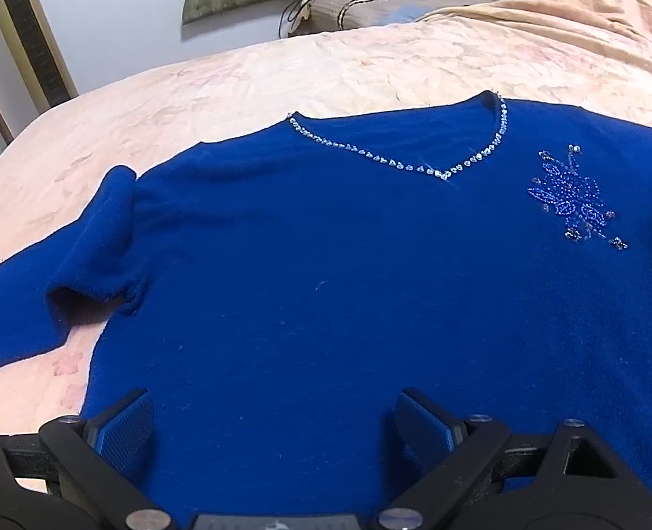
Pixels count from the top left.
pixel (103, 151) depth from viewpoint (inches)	16.1
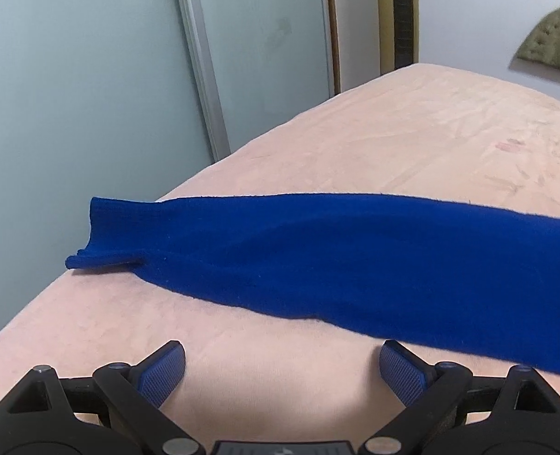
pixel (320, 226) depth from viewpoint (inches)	8.1
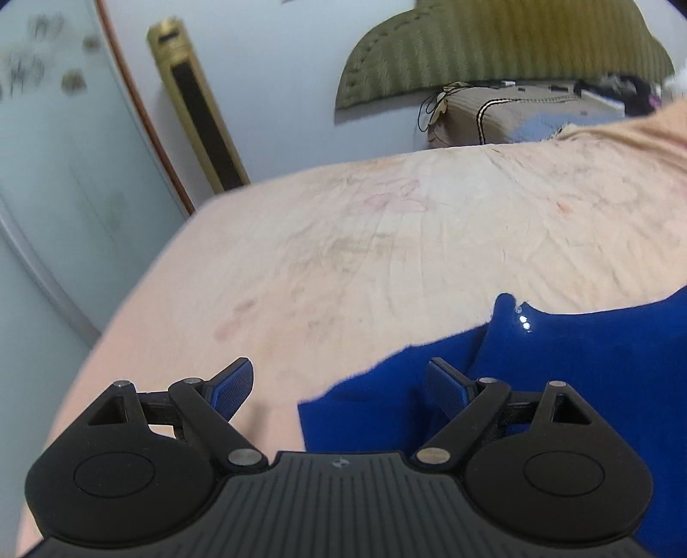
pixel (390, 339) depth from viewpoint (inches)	9.0
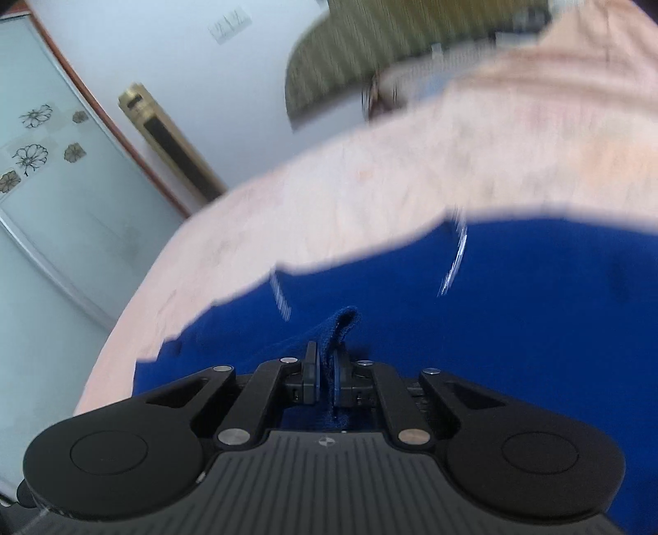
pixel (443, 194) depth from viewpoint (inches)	10.5
